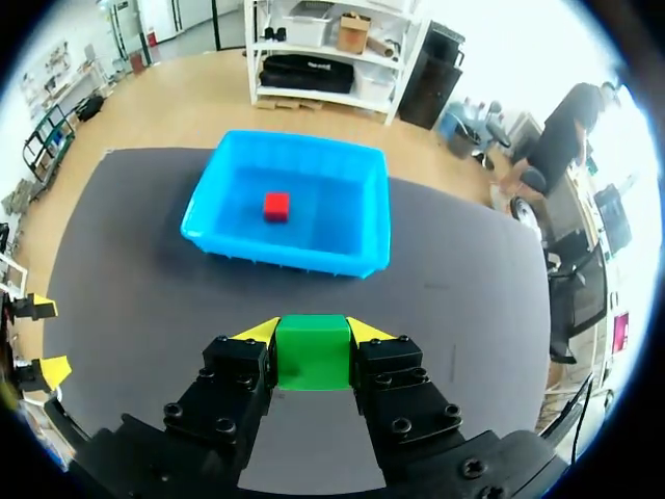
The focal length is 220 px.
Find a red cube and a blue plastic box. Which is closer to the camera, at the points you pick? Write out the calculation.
Red cube: at (275, 207), depth ≈ 27.0 cm
Blue plastic box: at (336, 233), depth ≈ 30.0 cm
Comparison: 27.0 < 30.0
Answer: red cube
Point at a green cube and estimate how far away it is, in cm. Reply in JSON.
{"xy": [313, 342], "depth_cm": 9.0}
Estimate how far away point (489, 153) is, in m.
1.713
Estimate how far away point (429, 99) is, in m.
1.333
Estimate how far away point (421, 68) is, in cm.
110.7
